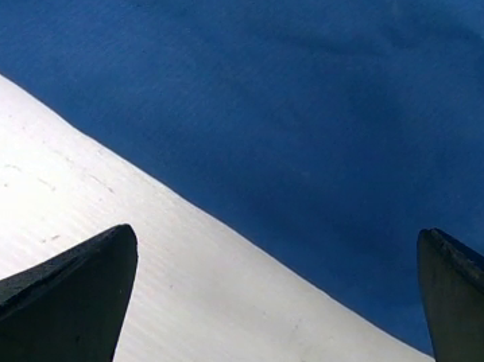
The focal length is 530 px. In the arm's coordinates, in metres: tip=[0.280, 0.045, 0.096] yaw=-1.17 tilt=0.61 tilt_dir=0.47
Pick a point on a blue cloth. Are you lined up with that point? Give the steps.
Blue cloth: pixel (359, 49)
Where the gripper would land if it went straight down: (294, 164)
Gap right in the picture ≈ 0.025 m
Gap up in the picture ≈ 0.048 m
Picture right, in the arm's axes = (cos(yaw), sin(yaw)) = (cos(-1.17), sin(-1.17)) = (0.390, -0.921)
Picture up, in the arm's axes = (-sin(yaw), cos(yaw)) = (0.921, 0.390)
Move = gap right × picture right + gap up × picture up = 0.025 × (0.390, -0.921) + 0.048 × (0.921, 0.390) = (0.054, -0.004) m
Target = tip + move = (0.280, 0.045) + (0.054, -0.004) = (0.334, 0.041) m
Length of the move = √(0.054² + (-0.004)²) = 0.054 m
Lined up (within 0.02 m)? 0.054 ≥ 0.02, so no
